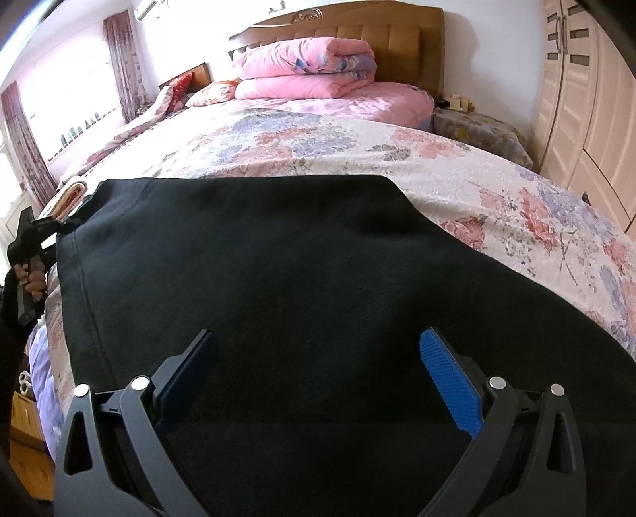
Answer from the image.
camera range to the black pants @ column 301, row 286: 15.4 centimetres.
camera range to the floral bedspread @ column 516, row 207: 20.2 centimetres.
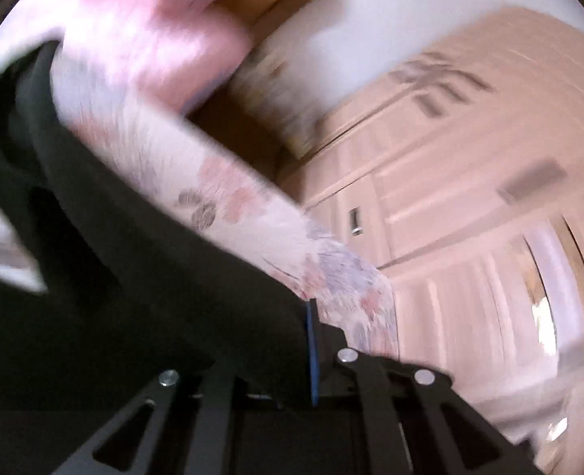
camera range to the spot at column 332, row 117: 138.8 centimetres.
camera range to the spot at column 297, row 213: 37.9 centimetres.
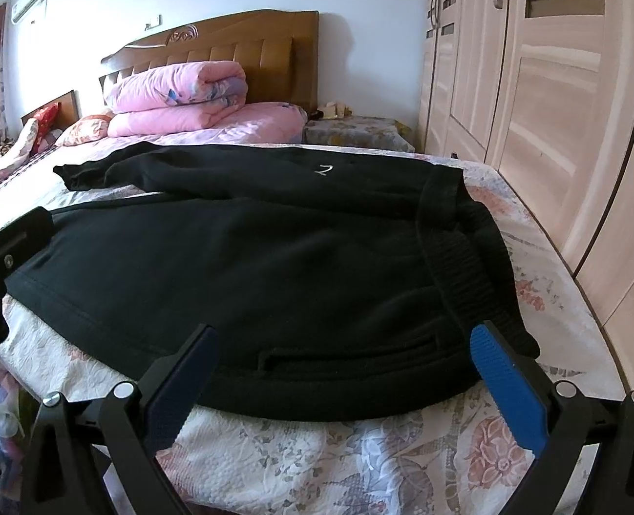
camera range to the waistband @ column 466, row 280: 22.4 centimetres.
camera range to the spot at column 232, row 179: 38.2 centimetres.
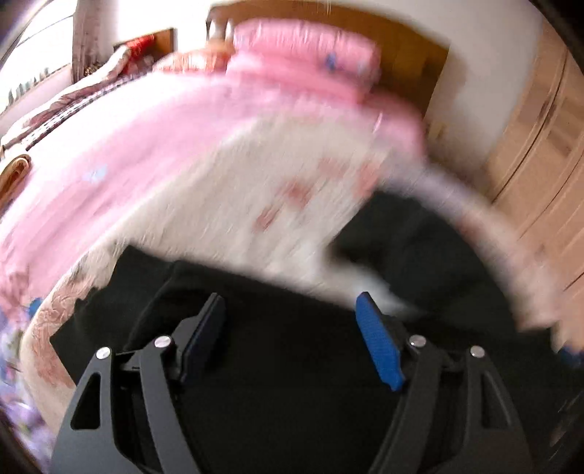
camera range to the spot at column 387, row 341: 7.4 centimetres.
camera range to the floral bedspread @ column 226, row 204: 23.1 centimetres.
